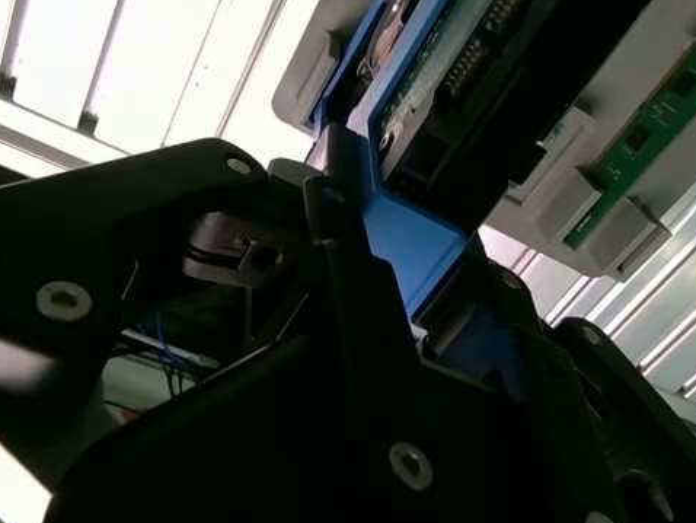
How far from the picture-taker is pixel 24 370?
2.46 inches

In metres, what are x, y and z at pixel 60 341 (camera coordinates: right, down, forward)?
(-0.031, 0.009, 0.063)

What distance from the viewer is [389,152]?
12.5 cm

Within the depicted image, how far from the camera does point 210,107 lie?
0.272 metres

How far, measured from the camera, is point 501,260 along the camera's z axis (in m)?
0.322

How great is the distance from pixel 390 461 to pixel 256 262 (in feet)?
0.178

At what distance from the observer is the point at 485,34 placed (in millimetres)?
105

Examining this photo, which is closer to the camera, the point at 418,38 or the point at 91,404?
the point at 91,404

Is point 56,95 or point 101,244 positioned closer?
point 101,244

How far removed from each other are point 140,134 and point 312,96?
91mm

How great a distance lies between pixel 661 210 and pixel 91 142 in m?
0.293

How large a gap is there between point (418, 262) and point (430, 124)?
29mm

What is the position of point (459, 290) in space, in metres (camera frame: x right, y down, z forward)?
(0.025, 0.006, 0.129)

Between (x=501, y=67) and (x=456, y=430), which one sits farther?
(x=501, y=67)

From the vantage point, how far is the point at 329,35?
244mm

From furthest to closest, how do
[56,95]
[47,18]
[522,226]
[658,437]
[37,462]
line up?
[522,226] > [56,95] > [47,18] > [658,437] > [37,462]

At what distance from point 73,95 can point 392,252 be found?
21.6 centimetres

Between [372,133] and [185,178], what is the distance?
58 mm

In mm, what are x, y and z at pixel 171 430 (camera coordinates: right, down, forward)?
(-19, 19, 64)

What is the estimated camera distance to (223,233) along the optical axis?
0.103 meters

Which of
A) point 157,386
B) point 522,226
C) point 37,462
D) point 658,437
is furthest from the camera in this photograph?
point 157,386

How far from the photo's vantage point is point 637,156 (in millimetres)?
260

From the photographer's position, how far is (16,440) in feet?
0.203
